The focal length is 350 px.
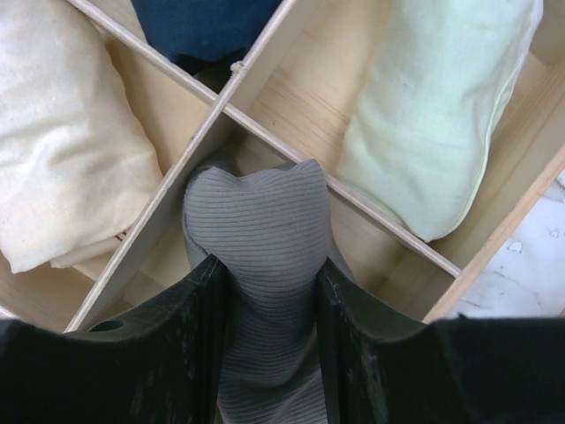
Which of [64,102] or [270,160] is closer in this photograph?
[64,102]

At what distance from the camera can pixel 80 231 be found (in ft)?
0.435

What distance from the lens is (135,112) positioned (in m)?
0.162

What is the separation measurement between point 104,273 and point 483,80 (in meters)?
0.153

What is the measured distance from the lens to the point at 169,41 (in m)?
0.112

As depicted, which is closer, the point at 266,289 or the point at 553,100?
the point at 266,289

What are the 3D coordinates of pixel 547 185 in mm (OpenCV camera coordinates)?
(96, -10, 125)

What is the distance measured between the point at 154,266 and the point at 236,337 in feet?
0.209

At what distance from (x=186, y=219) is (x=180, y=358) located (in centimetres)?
6.5

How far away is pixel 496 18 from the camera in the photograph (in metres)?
0.116

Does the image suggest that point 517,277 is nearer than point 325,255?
No

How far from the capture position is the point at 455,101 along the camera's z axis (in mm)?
121

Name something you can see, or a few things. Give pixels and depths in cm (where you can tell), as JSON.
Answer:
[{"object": "plain pale rolled garment", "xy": [433, 116], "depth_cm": 12.4}, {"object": "divider", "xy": [266, 128]}, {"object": "grey ribbed underwear", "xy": [257, 213], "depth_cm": 12.1}]

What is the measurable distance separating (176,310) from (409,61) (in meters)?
0.116

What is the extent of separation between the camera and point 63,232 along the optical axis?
0.131 metres

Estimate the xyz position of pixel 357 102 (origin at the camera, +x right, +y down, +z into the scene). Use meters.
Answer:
(0.032, -0.050, 0.152)

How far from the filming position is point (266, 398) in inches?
5.52

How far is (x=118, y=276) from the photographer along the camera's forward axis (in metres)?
0.138
